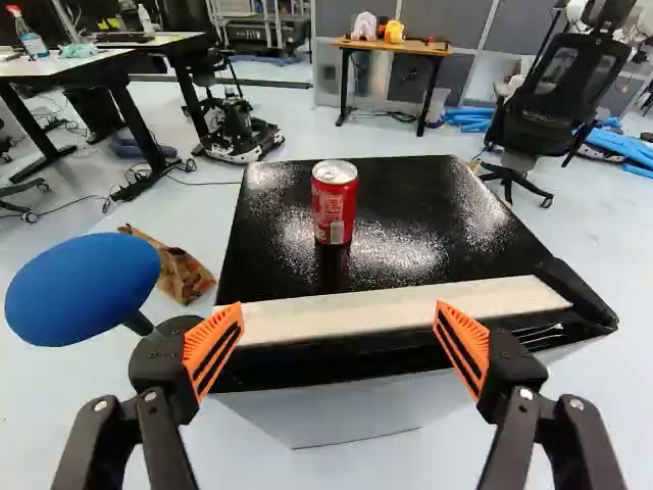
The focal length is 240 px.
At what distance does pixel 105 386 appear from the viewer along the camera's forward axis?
917 mm

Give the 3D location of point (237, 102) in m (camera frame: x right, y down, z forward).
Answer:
(-0.766, -1.197, 1.886)

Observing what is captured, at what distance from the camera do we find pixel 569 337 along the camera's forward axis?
281 millimetres

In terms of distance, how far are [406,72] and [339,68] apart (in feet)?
2.40

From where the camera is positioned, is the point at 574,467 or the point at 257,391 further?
the point at 257,391

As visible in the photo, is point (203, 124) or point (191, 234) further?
point (203, 124)

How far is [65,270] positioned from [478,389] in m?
0.77

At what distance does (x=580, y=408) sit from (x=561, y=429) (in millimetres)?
11

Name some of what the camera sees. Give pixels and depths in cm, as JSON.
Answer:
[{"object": "red can", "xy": [333, 210], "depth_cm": 30.2}]

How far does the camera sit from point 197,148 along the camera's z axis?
213.3 cm

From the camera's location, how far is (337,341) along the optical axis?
0.861ft

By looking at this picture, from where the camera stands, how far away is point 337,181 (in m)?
0.28

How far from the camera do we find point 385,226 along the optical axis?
0.38m

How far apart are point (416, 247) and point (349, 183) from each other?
5.74 inches

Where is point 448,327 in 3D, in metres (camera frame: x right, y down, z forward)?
(0.073, 0.046, 0.157)

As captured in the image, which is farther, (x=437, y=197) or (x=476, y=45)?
(x=476, y=45)

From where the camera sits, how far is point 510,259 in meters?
0.34

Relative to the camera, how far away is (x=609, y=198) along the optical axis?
6.226 feet
